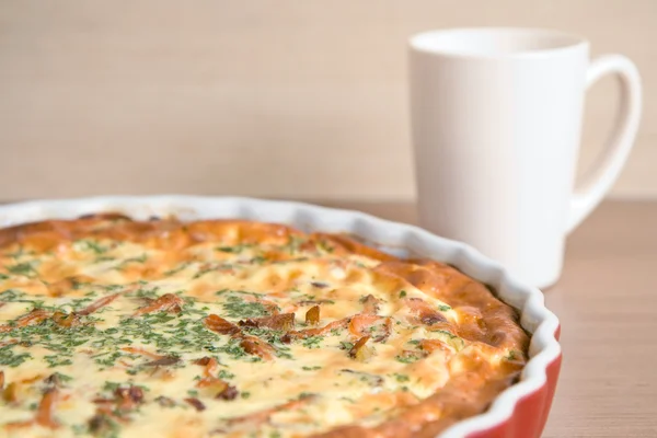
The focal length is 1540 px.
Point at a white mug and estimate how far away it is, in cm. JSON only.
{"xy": [510, 140], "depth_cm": 67.7}
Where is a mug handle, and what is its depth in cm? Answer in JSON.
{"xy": [615, 140], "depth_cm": 73.1}
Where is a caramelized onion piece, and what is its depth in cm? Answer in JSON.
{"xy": [315, 331], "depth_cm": 58.3}
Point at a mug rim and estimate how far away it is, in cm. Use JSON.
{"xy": [546, 50], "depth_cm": 67.5}
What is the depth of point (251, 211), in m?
0.714
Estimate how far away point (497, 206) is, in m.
0.691
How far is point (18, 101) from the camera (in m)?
0.847
